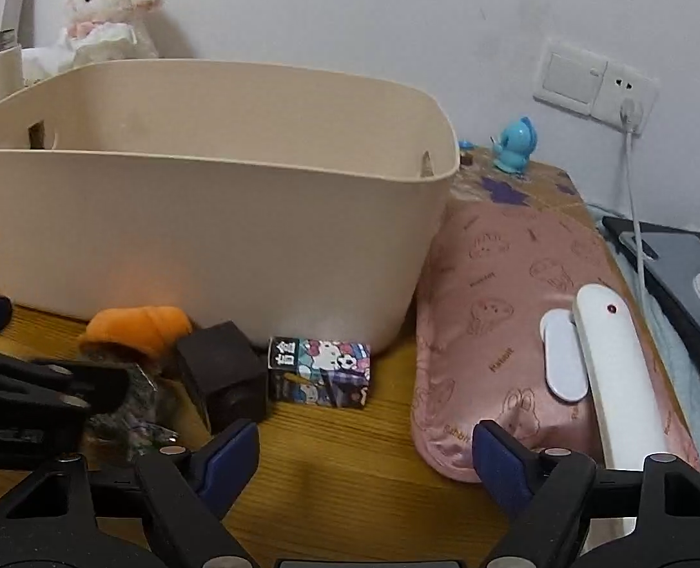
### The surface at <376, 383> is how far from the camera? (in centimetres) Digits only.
26.5

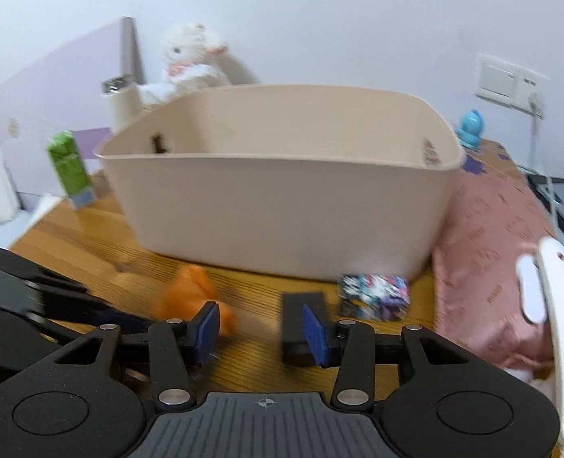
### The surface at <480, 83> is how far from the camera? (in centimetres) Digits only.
45.5

